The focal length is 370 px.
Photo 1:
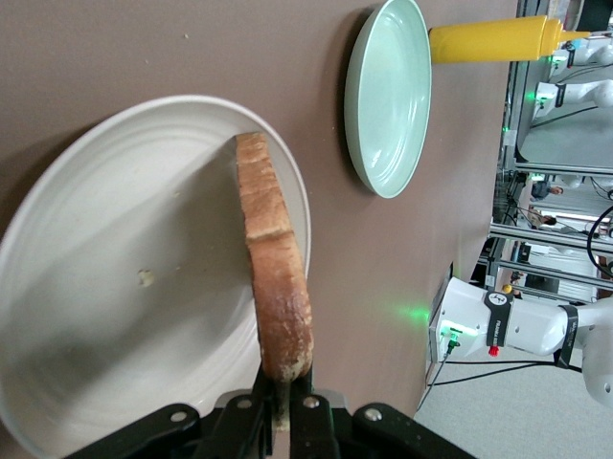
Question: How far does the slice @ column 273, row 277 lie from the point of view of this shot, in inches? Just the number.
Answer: 4.7

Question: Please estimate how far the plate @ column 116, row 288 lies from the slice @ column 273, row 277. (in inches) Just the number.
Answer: 4.1

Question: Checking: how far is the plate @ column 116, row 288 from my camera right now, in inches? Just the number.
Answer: 7.1

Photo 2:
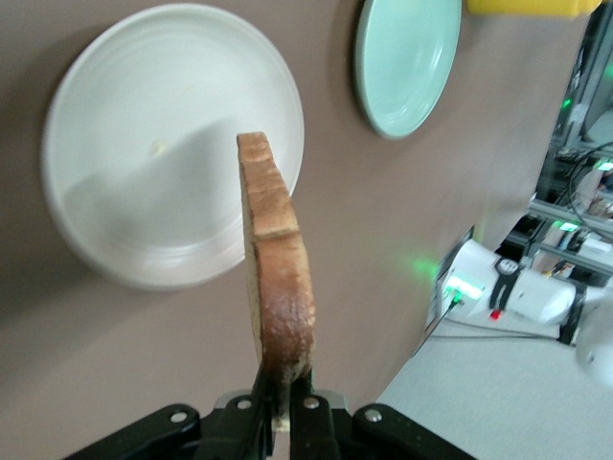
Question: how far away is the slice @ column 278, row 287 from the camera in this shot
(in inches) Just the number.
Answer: 4.5

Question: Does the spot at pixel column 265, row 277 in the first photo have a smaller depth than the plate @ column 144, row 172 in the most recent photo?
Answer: Yep

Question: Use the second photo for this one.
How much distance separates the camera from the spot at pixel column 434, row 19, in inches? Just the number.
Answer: 17.8

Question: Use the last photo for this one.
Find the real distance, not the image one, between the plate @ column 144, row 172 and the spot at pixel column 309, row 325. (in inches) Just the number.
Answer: 7.7

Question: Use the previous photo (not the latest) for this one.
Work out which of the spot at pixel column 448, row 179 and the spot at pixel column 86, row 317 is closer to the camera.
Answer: spot at pixel column 86, row 317

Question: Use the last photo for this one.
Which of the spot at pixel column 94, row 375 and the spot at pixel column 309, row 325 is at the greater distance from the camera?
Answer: spot at pixel column 94, row 375

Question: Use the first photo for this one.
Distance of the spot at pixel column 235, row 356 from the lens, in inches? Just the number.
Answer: 10.2

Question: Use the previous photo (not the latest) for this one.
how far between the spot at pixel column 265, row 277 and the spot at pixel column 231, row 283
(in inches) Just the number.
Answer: 5.3

